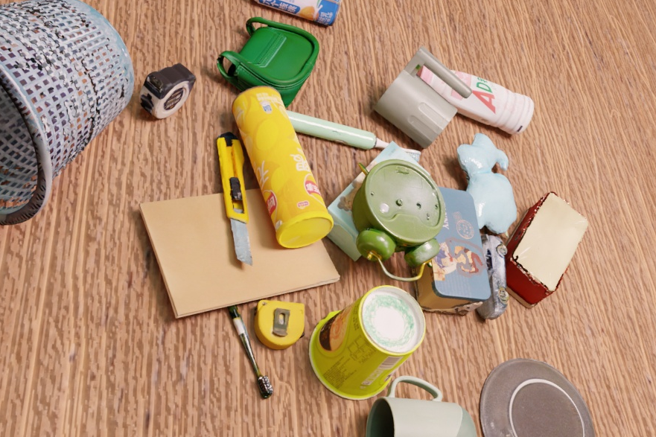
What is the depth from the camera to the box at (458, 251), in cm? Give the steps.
Opposite edges: (457, 189), (451, 313)
Physical span across the view ≈ 16.9 cm
Span in the image = √((457 - 451)² + (313 - 189)²) = 124 px
Focal length ≈ 680 px
Depth = focal length × physical span / span in the image = 680 × 16.9 / 124 = 92.7 cm
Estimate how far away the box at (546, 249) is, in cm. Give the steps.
Opposite edges: (569, 204), (513, 297)
Physical span across the view ≈ 16.0 cm
Span in the image = √((569 - 513)² + (297 - 204)²) = 109 px
Depth = focal length × physical span / span in the image = 680 × 16.0 / 109 = 99.8 cm
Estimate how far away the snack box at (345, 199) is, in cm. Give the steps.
Opposite edges: (398, 145), (335, 245)
Physical span across the view ≈ 16.2 cm
Span in the image = √((398 - 335)² + (245 - 145)²) = 118 px
Depth = focal length × physical span / span in the image = 680 × 16.2 / 118 = 93.4 cm
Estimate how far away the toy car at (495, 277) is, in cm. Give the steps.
Opposite edges: (497, 235), (491, 320)
Physical span across the view ≈ 11.7 cm
Span in the image = √((497 - 491)² + (320 - 235)²) = 85 px
Depth = focal length × physical span / span in the image = 680 × 11.7 / 85 = 93.6 cm
